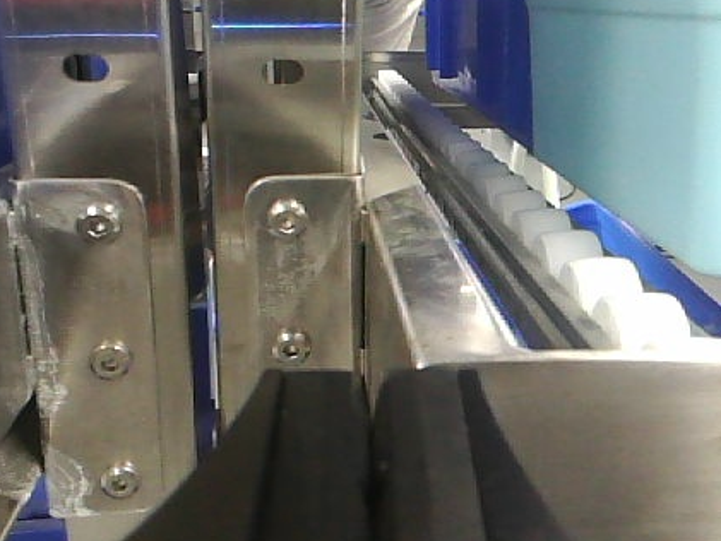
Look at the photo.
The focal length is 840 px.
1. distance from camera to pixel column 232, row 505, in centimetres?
8.5 centimetres
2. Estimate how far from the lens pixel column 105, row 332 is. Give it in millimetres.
289 millimetres
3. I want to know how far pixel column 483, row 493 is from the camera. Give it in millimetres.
88 millimetres
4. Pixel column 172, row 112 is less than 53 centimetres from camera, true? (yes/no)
Yes
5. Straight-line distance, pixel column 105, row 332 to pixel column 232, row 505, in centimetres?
21.7 centimetres
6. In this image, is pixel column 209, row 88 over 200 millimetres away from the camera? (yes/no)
Yes
